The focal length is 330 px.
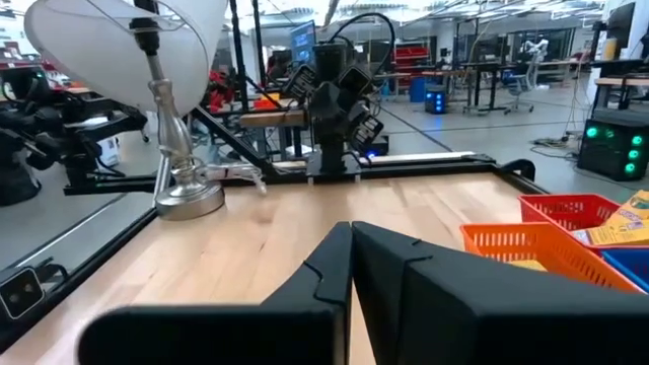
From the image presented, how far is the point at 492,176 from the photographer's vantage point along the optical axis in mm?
725

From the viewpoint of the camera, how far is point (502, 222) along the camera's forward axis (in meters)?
0.523

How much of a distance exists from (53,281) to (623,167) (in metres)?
3.808

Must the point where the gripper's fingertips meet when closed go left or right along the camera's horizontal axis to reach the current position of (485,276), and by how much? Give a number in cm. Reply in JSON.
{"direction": "right", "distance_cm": 1.9}

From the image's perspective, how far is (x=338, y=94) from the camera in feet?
1.866

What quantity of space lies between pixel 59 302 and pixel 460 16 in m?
6.195

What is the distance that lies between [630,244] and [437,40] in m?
5.917

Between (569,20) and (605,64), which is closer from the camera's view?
(605,64)

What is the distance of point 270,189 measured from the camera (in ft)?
2.403

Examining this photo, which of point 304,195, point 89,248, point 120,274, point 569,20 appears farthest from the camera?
point 569,20

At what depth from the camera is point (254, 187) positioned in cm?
75.3

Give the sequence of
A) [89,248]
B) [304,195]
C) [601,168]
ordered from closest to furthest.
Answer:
[89,248] < [304,195] < [601,168]

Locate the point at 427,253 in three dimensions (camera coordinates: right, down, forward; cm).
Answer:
(2.3, 1.6, 7.1)

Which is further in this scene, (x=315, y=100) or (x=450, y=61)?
(x=450, y=61)

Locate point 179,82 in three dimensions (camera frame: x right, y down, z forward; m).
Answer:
(-0.254, -0.174, 0.584)

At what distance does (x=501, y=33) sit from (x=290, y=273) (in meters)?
6.180

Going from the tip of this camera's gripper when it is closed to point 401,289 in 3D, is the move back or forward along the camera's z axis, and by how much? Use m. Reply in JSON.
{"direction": "back", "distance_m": 0.048}

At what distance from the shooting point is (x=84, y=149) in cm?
75.8

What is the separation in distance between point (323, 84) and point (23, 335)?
1.665 feet

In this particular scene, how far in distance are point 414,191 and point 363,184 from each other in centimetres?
11.4

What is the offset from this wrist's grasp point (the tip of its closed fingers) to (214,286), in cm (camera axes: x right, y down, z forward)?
(-14.4, 11.2, 29.7)

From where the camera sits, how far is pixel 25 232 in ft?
8.450

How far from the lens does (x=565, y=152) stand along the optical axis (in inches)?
143.37

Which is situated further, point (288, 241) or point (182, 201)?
point (182, 201)

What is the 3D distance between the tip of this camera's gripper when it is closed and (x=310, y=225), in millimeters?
447

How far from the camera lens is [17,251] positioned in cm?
228.3

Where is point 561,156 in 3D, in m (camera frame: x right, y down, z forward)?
(2.578, -0.258, 3.542)
